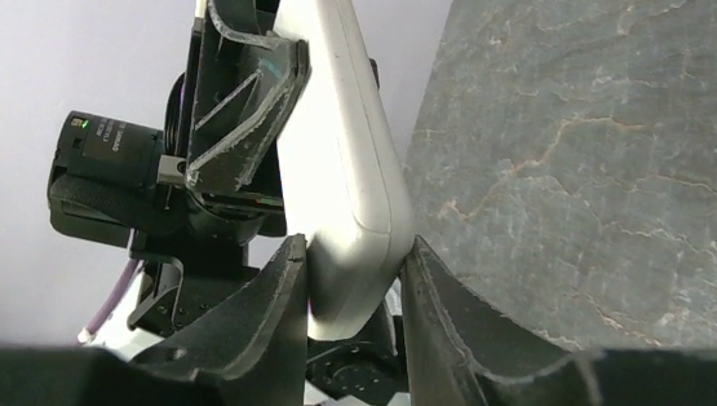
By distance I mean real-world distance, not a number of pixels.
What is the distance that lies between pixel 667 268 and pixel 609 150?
9.2 centimetres

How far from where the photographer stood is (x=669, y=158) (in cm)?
32.3

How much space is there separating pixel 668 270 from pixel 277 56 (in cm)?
25.7

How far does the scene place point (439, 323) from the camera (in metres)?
0.09

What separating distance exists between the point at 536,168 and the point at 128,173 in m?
0.30

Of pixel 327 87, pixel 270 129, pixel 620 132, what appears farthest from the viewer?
pixel 620 132

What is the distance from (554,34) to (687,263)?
22.5cm

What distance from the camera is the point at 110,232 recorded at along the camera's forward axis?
1.058 feet

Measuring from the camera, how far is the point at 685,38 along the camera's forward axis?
1.071 feet

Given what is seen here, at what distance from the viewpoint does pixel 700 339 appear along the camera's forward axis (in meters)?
0.29

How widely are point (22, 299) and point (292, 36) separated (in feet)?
2.16

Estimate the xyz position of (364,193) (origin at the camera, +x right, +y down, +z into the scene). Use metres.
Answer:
(0.001, -0.002, 0.126)

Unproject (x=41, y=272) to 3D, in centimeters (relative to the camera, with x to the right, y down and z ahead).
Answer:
(-38.5, 8.4, 68.1)

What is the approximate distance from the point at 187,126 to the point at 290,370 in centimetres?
17.6

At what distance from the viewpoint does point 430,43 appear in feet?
2.31

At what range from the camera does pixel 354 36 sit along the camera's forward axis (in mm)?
161

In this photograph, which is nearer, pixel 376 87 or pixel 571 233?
pixel 376 87

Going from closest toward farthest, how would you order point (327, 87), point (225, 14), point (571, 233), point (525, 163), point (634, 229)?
point (327, 87)
point (225, 14)
point (634, 229)
point (571, 233)
point (525, 163)

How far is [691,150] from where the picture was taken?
0.31 m

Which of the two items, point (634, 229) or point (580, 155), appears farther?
point (580, 155)

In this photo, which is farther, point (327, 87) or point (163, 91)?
point (163, 91)

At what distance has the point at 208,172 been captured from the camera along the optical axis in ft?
0.69

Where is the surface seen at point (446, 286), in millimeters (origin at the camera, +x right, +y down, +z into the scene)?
(16, 15, 105)
